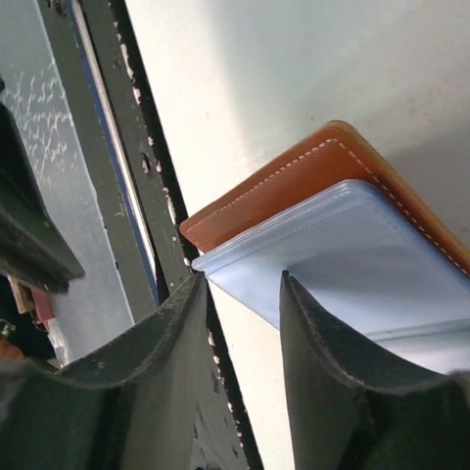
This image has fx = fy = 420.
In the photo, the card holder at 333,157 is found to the right of the gripper.
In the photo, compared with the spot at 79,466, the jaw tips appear higher.
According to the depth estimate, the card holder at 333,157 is 10.2 cm from the camera.
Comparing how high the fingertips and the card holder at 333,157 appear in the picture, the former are lower.
